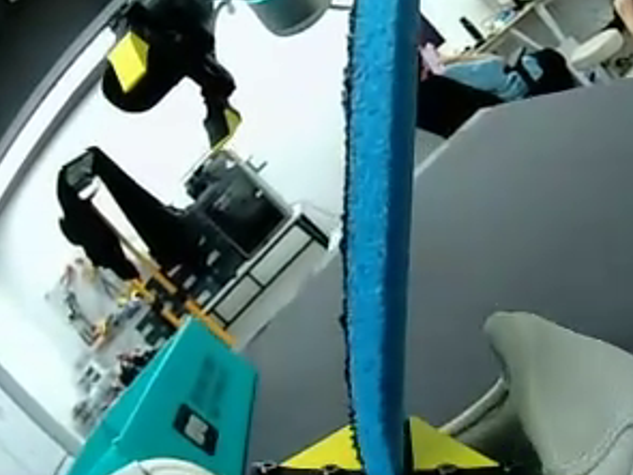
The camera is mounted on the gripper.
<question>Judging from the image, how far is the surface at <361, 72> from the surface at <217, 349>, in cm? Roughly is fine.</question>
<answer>66 centimeters</answer>
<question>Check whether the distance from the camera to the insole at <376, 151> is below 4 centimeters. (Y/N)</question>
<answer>N</answer>
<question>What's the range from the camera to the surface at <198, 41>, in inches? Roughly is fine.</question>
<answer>15 inches</answer>
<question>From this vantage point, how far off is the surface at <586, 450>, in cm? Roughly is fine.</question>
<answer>8 centimeters</answer>
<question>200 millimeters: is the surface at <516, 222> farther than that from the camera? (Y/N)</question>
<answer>Y</answer>
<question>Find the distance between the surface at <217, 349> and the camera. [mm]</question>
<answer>672 millimeters</answer>
